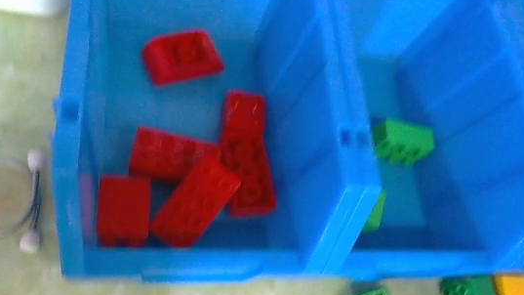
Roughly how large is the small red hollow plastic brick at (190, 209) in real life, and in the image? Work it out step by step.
Actual size ≈ 6.3 cm
Edges: (165, 242), (224, 167)
Size in pixels = √((224 - 165)² + (242 - 167)²) = 95 px
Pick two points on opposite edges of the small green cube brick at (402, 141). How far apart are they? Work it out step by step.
Actual size ≈ 3.6 cm
Edges: (398, 162), (407, 123)
Size in pixels = √((407 - 398)² + (162 - 123)²) = 40 px
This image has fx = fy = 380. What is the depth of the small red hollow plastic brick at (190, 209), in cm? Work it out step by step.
Depth = focal length × actual size / size in pixels = 380 × 6.3 / 95 = 25.2 cm
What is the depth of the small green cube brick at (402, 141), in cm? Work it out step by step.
Depth = focal length × actual size / size in pixels = 380 × 3.6 / 40 = 34.2 cm
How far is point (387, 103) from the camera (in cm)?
37.7
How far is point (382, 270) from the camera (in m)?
0.258
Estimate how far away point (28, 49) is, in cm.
29.9
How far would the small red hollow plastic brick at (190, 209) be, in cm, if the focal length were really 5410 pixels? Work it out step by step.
Depth = focal length × actual size / size in pixels = 5410 × 6.3 / 95 = 358.8 cm
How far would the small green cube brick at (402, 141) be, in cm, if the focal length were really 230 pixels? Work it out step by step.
Depth = focal length × actual size / size in pixels = 230 × 3.6 / 40 = 20.7 cm
